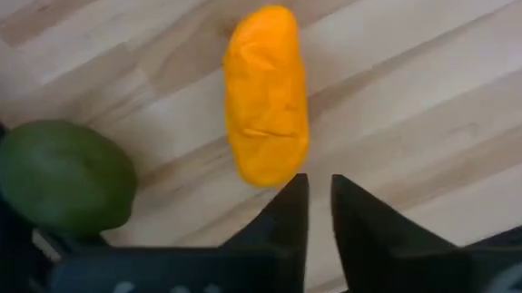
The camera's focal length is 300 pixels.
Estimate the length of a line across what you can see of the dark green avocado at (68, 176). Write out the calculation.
True size ≈ 7.1 cm
Opposite edges: (68, 122), (68, 236)
Apparent size = 236 - 122 = 114 px
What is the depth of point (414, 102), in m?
0.209
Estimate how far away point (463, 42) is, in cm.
19.5
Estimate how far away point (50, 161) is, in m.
0.166
